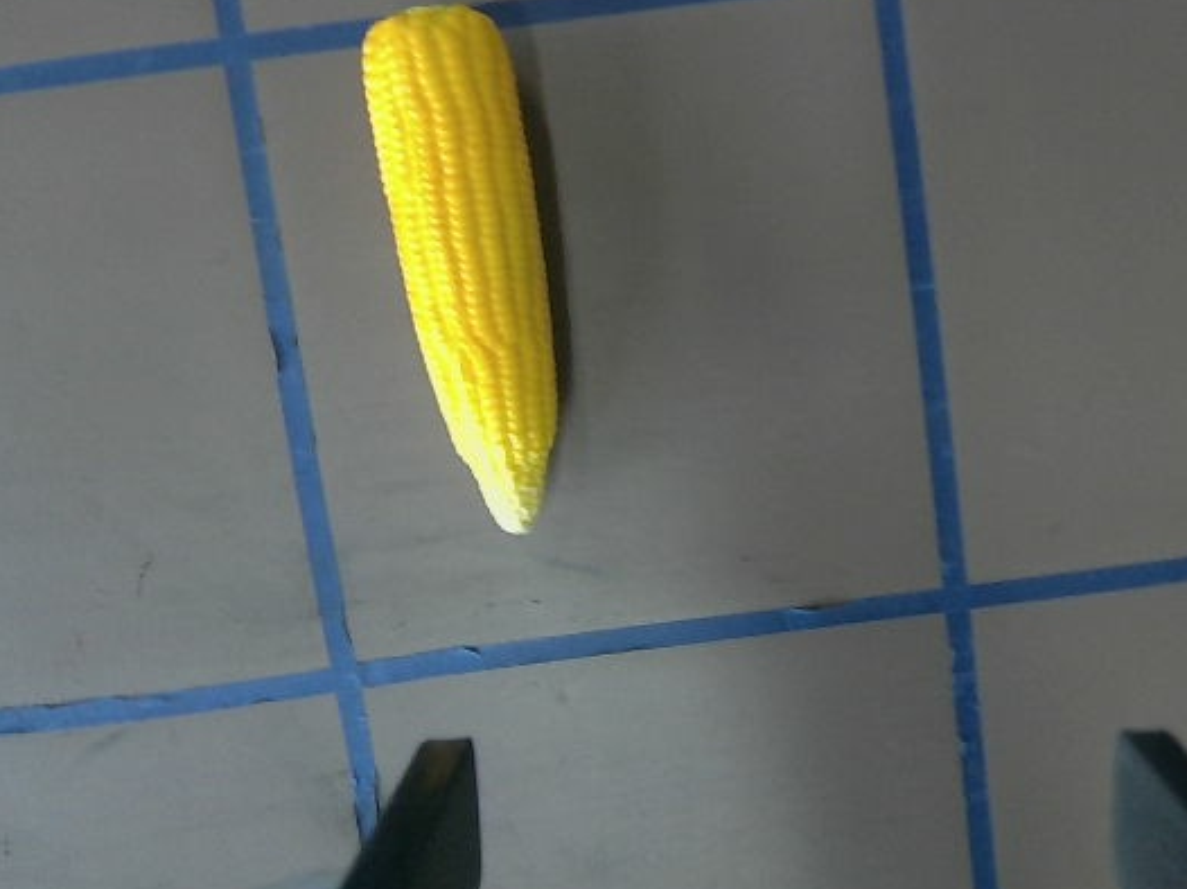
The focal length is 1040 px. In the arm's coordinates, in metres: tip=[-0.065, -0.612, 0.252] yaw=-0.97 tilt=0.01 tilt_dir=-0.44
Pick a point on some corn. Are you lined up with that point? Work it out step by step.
Corn: at (441, 89)
Where the gripper would land: (732, 469)
Gap right in the image ≈ -0.098 m
Gap up in the image ≈ 0.138 m
Image right, in the arm's axes = (cos(yaw), sin(yaw)) = (cos(-0.97), sin(-0.97)) = (0.565, -0.825)
Image up, in the arm's axes = (-sin(yaw), cos(yaw)) = (0.825, 0.565)
Move = gap right × image right + gap up × image up = -0.098 × (0.565, -0.825) + 0.138 × (0.825, 0.565) = (0.058, 0.159) m
Target = tip + move = (-0.065, -0.612) + (0.058, 0.159) = (-0.007, -0.453) m
Distance to move = √(0.058² + 0.159²) = 0.169 m
Lined up (within 0.02 m)? 0.169 ≥ 0.02, so no
